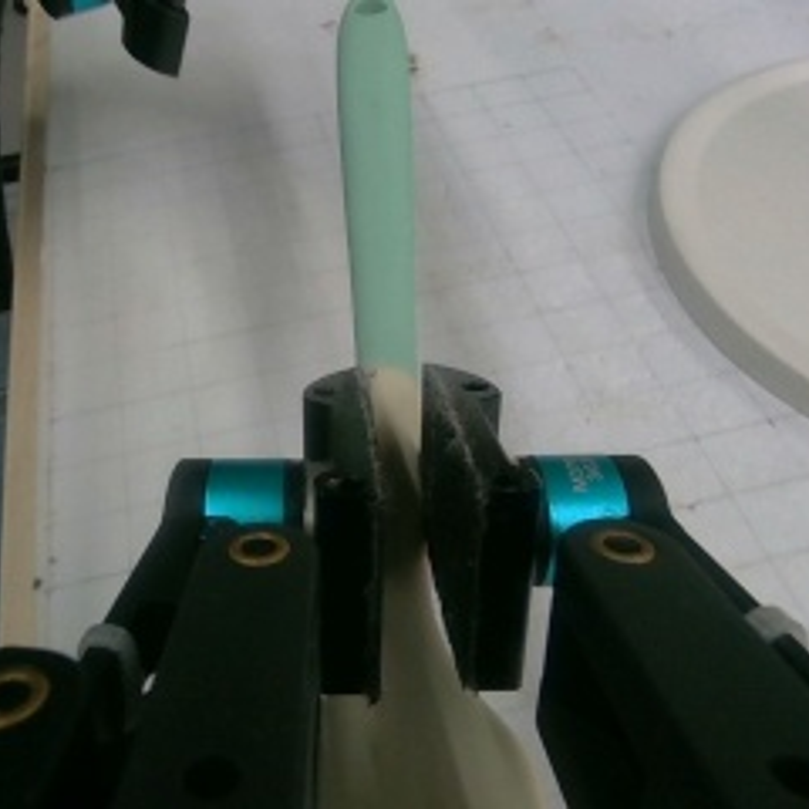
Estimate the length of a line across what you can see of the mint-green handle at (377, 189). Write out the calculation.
True size ≈ 1.1 cm
Opposite edges: (343, 191), (411, 189)
Apparent size = sqrt((411 - 343)^2 + (191 - 189)^2) = 68 px
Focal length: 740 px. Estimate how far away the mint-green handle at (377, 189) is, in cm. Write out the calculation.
Distance = focal length * true size / apparent size = 740 * 1.1 / 68 = 12.0 cm
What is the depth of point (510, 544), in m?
0.074
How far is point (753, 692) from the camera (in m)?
0.052
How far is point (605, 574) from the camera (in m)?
0.065
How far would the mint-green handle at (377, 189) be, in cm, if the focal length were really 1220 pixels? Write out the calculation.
Distance = focal length * true size / apparent size = 1220 * 1.1 / 68 = 19.7 cm
